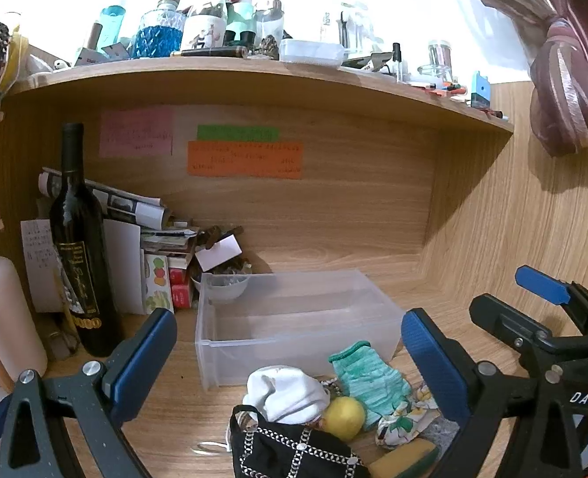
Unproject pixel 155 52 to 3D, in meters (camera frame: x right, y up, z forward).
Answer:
(-0.152, 0.205, 0.218)

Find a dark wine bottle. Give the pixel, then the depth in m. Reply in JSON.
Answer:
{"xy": [78, 248], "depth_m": 0.225}

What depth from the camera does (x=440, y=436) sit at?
7.30 inches

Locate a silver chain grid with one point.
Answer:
(303, 464)

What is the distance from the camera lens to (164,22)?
0.211 meters

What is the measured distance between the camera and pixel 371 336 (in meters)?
0.301

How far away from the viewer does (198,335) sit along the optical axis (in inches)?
9.87

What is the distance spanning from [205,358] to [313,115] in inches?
16.65

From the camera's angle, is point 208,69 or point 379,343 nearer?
point 208,69

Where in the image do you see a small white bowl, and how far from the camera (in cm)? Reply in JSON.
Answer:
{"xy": [225, 287], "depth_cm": 39.9}

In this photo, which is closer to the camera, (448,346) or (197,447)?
(448,346)

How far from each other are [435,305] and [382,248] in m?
0.174

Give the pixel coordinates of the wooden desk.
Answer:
[183, 469]

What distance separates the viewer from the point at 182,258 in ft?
1.244

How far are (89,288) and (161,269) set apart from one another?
13.0 centimetres

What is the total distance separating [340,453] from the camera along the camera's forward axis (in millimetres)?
176

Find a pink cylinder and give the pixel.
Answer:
(3, 315)

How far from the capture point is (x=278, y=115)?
0.444m

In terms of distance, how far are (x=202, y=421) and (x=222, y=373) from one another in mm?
60

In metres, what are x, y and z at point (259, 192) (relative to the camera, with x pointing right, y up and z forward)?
(-0.062, 0.084, 0.482)

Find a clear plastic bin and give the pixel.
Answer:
(290, 323)

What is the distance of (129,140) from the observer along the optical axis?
39.1cm

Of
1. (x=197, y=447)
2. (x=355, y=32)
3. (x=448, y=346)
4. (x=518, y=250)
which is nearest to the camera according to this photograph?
(x=448, y=346)
